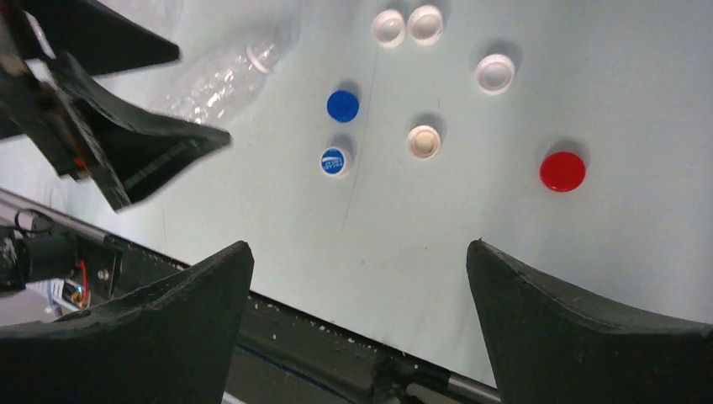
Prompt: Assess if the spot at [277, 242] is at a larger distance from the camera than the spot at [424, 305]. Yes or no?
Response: yes

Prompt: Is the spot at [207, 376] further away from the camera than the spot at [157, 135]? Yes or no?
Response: no

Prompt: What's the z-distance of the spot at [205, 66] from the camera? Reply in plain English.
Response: 42.9 cm.

